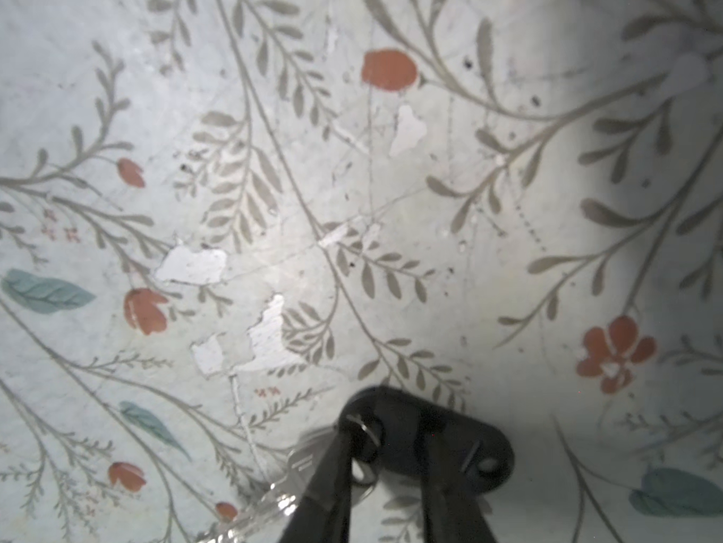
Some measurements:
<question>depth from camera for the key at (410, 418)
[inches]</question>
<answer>Approx. 3.7 in</answer>
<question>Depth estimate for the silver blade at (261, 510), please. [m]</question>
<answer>Approx. 0.117 m</answer>
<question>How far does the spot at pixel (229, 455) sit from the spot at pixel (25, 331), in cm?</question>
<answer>Approx. 6.2 cm</answer>
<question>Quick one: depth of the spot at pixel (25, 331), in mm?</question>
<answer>Approx. 103 mm</answer>
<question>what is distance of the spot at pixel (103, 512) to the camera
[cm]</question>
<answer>Approx. 12.7 cm</answer>
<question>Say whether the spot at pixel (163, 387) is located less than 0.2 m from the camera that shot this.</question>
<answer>Yes</answer>
